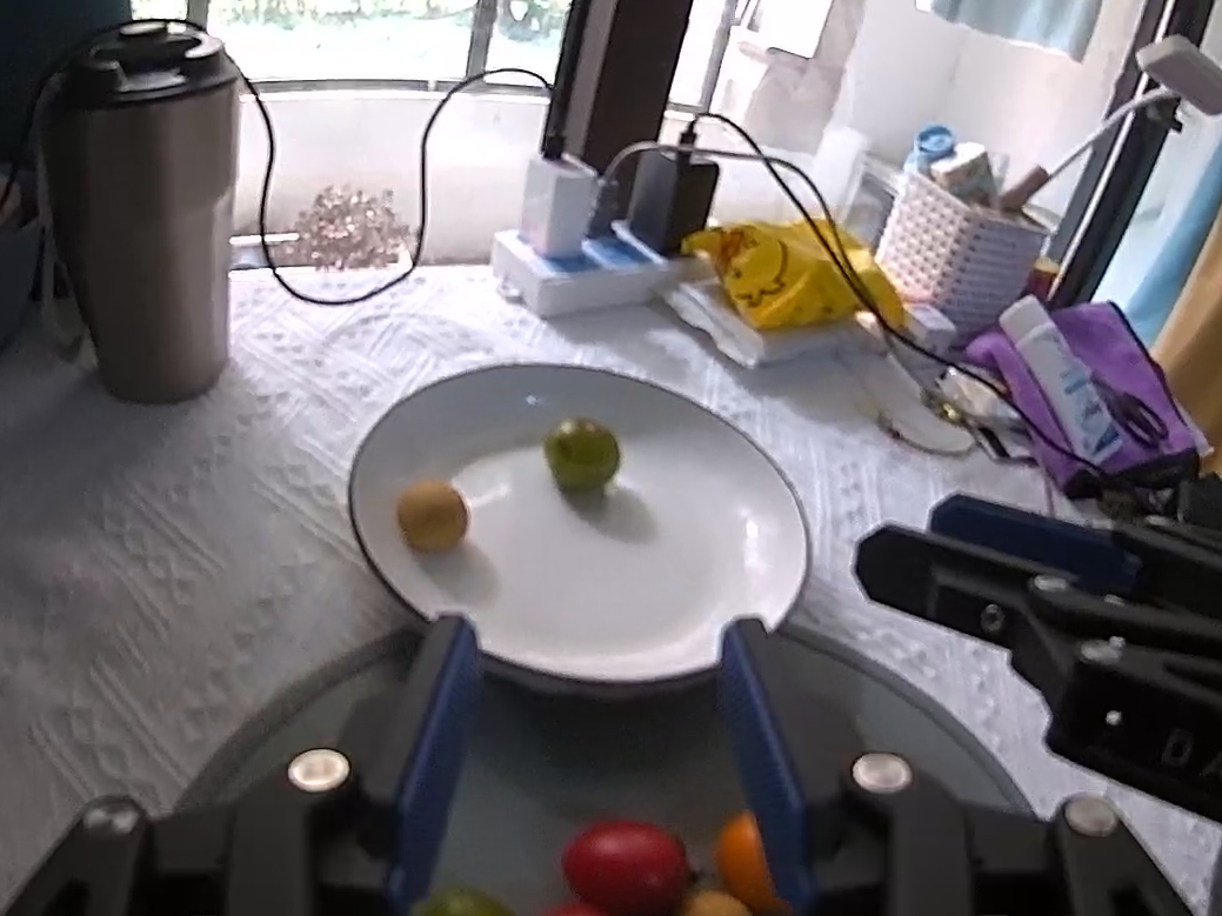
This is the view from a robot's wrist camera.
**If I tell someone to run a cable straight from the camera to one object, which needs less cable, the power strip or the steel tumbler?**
The steel tumbler

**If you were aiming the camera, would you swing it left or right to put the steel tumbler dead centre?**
Left

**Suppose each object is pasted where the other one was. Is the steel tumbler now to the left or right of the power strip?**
Right

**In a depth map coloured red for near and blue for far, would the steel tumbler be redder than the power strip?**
Yes

